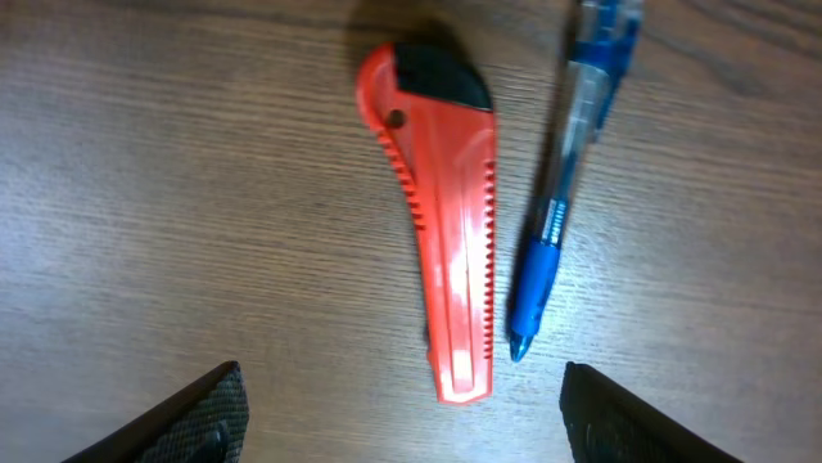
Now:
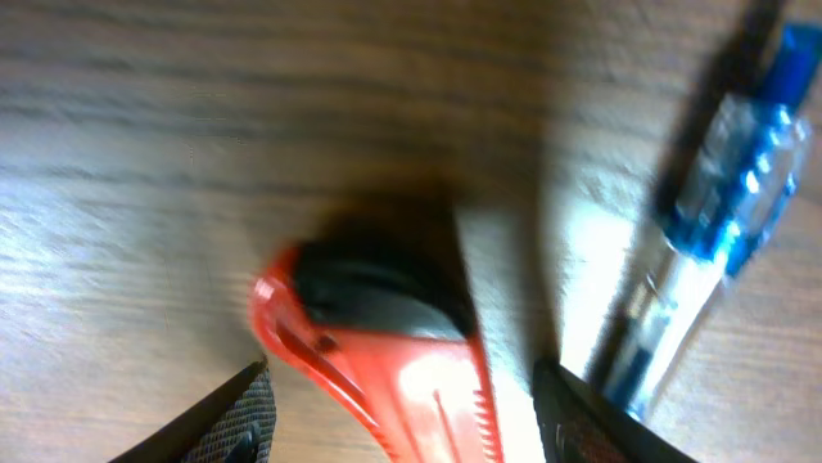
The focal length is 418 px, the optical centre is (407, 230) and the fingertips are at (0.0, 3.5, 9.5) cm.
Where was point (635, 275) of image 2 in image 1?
[557, 102]
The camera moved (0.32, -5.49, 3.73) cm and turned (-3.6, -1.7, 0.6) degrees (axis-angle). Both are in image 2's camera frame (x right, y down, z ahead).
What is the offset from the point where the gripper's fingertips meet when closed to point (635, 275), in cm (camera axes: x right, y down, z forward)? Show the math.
Match in image 1: (557, 102)
Lens distortion: small
Without the rotation = (557, 102) rotated by (3.6, 1.7, -0.6) degrees = (573, 69)
Parallax in y = 69 - 275 = -206 px
Pixels from centre = 69 - 230 = -161 px
Depth = (focal length · move down - pixels from centre · move ahead) / parallax = (418 · (-5.49) - (-161) · 3.73) / (-206) = (-2294.82 - (-600.53)) / (-206) = -1694.29 / (-206) = 8.2 cm
Right of the camera = (x - centre x) · depth / focal length = (635 - 407) · 8.2 / 418 = 4.5 cm
Down from the camera = (y - centre y) · depth / focal length = (275 - 230) · 8.2 / 418 = 0.9 cm
From the fingertips = (right, down, depth) - fingertips = (4.5, 0.9, 8.2) - (0.0, 3.5, 9.5) = (4.5, -2.6, -1.3) cm
Is that point where the fingertips would close? no
